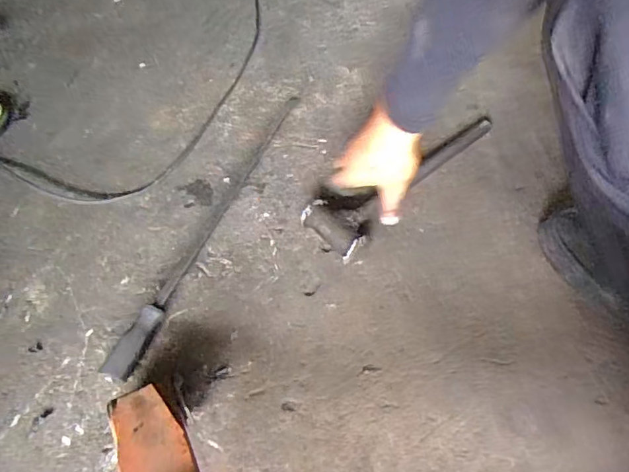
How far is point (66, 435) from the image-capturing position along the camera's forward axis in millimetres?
533

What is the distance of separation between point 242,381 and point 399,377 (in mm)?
183

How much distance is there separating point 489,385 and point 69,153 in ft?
2.287

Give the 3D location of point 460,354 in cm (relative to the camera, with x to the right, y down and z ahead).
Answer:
(17.7, 14.3, 58.7)

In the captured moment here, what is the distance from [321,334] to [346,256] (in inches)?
4.14

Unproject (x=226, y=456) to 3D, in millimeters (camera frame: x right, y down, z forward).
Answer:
(-93, 234, 517)

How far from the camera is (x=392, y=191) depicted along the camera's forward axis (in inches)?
23.28

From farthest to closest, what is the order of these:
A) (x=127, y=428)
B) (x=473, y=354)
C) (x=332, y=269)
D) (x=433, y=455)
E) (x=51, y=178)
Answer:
(x=51, y=178)
(x=332, y=269)
(x=473, y=354)
(x=433, y=455)
(x=127, y=428)

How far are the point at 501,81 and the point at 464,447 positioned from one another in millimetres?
640

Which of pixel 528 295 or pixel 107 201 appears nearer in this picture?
pixel 528 295

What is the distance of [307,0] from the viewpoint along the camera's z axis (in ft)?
3.428

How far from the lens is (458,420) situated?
54.1 centimetres

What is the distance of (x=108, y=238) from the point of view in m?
0.687

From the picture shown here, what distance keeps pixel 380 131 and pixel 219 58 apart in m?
0.496

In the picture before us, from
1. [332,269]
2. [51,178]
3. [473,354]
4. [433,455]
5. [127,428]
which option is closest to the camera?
[127,428]

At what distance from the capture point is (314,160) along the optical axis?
77.3cm

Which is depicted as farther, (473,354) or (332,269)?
(332,269)

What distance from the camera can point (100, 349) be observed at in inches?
23.33

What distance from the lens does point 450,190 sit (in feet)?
2.422

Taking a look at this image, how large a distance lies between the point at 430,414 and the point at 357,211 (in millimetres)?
274

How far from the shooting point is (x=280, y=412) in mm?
547

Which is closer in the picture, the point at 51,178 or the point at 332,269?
the point at 332,269

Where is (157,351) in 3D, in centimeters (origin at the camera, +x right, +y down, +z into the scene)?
(-18.8, 13.8, 58.3)
